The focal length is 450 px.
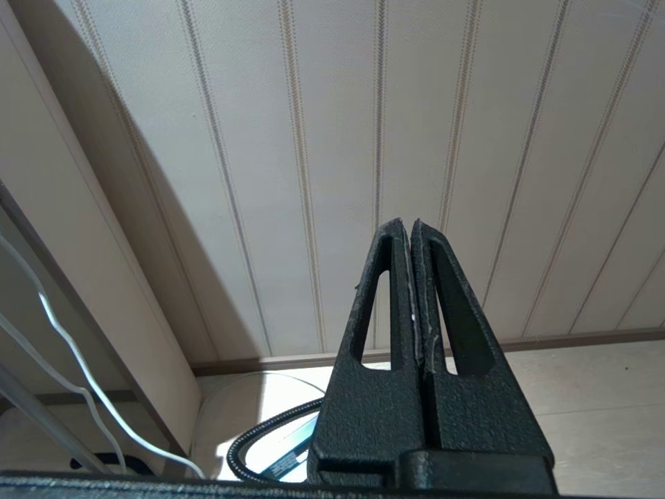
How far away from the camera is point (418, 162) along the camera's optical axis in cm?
80.0

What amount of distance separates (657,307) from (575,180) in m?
0.558

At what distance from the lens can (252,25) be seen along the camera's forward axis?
638 mm

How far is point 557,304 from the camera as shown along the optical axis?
1.100 meters

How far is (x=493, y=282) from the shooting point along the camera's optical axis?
1.039m

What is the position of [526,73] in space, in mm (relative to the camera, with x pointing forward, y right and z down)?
(673, 303, -275)

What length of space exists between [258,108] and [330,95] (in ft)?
0.385

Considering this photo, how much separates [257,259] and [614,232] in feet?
2.528

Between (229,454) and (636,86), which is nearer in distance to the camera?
(636,86)

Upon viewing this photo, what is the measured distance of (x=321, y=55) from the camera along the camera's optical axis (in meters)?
0.668

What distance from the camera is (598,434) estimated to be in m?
1.036

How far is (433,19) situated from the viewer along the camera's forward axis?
24.60 inches

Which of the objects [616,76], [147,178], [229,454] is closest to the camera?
[616,76]

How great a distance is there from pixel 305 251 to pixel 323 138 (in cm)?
27.3

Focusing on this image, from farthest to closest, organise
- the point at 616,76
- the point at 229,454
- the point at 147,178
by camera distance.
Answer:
1. the point at 229,454
2. the point at 147,178
3. the point at 616,76

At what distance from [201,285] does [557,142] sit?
787 millimetres

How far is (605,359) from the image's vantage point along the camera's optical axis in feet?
3.816

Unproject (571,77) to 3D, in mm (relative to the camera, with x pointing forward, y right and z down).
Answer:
(675, 377, -271)

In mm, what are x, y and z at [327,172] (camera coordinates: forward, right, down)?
(820, -8, -139)

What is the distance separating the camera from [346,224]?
90.9 centimetres

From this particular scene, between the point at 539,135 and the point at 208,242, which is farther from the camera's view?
the point at 208,242

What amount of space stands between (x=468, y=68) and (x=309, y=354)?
2.773 ft

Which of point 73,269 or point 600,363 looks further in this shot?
point 600,363
